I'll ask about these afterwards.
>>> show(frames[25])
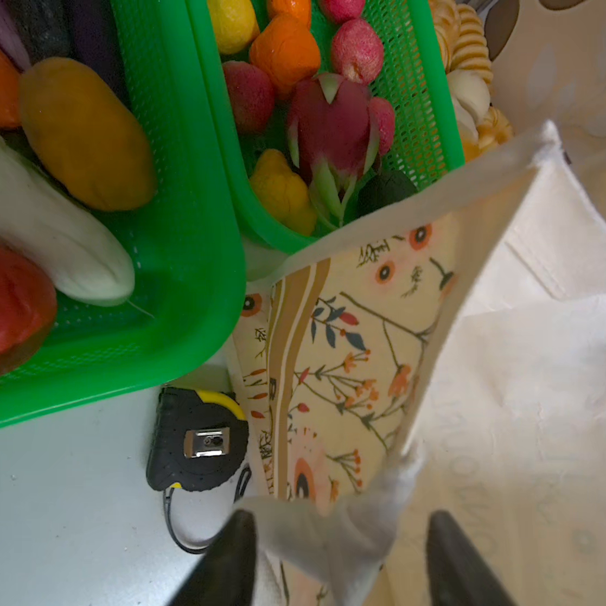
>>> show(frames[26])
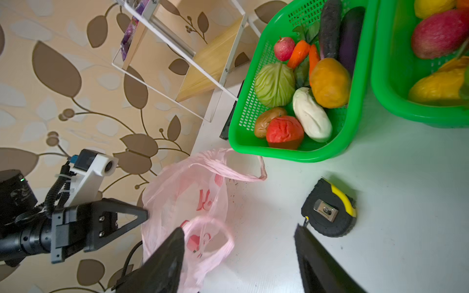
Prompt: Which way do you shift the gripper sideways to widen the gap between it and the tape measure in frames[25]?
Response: right

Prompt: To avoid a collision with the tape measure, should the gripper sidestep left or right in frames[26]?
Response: left

